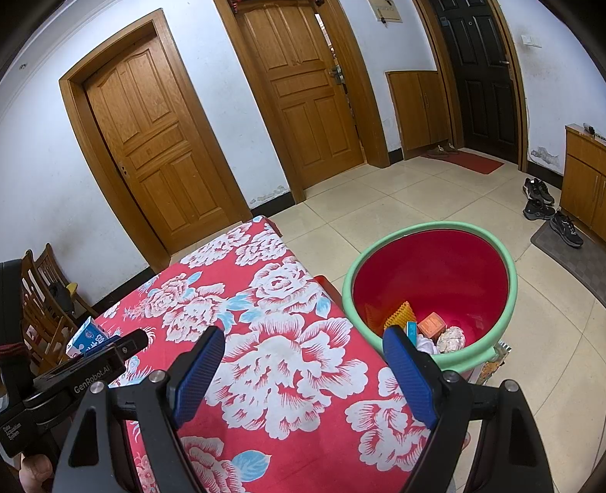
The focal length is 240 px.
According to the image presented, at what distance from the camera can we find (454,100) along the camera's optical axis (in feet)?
5.651

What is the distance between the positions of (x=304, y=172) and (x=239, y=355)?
198.2 centimetres

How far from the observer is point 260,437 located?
15.7cm

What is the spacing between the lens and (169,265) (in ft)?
6.114

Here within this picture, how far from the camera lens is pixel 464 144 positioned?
199.6 cm

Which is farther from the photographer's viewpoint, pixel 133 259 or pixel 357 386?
pixel 133 259

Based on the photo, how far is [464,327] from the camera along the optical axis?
38.6cm

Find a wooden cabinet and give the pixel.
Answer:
[587, 182]

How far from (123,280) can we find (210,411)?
6.889 ft

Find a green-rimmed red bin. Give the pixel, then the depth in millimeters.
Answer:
[433,282], 403 millimeters

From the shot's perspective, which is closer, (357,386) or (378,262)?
(357,386)

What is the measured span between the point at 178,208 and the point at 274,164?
900 mm

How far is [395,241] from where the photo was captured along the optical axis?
1.231 ft

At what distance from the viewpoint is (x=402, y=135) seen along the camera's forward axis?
1.901 metres

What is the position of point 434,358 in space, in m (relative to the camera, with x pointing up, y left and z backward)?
(-0.110, -0.134, -0.192)

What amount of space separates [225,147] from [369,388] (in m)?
1.703

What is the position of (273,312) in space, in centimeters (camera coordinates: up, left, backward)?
(-8.1, 3.6, -28.1)

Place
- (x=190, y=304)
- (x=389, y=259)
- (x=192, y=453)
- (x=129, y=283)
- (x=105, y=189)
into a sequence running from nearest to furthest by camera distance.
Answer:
(x=192, y=453) → (x=190, y=304) → (x=389, y=259) → (x=105, y=189) → (x=129, y=283)

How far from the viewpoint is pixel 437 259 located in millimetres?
370
